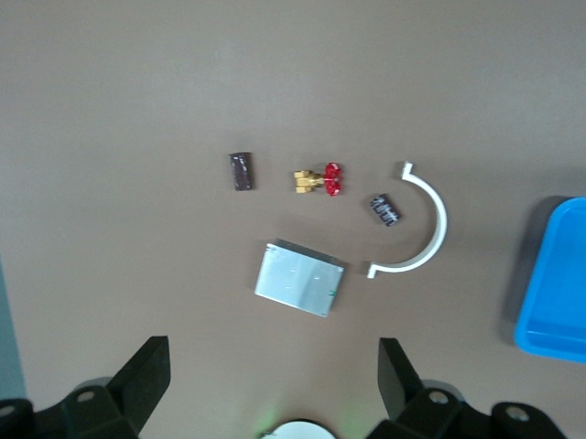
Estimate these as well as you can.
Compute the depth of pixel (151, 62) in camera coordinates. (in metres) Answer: Roughly 0.581 m
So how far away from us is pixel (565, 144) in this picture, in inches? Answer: Roughly 20.3 in
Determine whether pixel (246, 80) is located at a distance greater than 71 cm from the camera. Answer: No
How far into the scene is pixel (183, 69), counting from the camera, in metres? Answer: Roughly 0.575 m
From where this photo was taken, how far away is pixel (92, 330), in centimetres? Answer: Roughly 74.3 cm
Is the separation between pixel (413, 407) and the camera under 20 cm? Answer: Yes
